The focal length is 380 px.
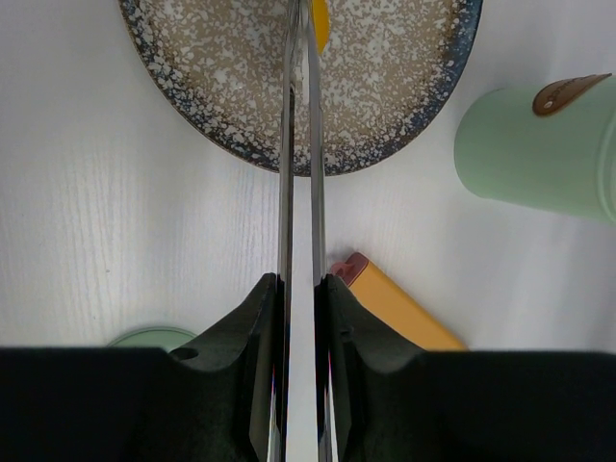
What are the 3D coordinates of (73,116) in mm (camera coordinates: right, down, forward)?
(-159, -79, 250)

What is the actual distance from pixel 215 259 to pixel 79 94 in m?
0.15

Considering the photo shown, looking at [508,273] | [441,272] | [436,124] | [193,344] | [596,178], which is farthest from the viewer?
[508,273]

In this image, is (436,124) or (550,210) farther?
(436,124)

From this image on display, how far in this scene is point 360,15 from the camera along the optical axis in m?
0.29

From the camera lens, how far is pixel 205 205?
0.29 metres

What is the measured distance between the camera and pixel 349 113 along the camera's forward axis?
303 mm

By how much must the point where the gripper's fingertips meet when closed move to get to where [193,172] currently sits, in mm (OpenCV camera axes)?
(-86, -66, 135)

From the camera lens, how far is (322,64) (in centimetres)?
28.6

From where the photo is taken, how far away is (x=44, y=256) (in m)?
0.27

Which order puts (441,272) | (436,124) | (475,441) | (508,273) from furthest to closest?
1. (508,273)
2. (441,272)
3. (436,124)
4. (475,441)

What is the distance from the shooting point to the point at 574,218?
0.42 meters

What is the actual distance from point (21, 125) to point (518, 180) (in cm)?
36.2

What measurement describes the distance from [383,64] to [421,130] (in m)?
0.06

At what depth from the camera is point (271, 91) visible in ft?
0.92

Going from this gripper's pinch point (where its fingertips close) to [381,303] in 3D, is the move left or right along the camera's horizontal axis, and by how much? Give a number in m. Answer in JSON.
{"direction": "right", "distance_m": 0.067}

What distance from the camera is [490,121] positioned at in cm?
31.3

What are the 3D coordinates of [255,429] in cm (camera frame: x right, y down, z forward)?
(-1.0, 3.6, 6.9)

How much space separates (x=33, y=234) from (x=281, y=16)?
23.4 centimetres

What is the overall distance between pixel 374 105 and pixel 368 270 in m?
0.14

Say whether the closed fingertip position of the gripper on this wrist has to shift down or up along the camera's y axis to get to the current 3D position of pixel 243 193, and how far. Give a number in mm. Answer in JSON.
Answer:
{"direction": "up", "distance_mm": 52}

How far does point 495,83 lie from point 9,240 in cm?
41.7

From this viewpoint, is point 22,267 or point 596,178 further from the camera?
point 22,267

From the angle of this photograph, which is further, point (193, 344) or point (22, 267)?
point (22, 267)

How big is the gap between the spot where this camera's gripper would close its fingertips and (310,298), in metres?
0.20

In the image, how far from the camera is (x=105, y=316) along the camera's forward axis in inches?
11.47

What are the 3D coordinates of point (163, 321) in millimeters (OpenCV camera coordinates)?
(-120, 72, 307)
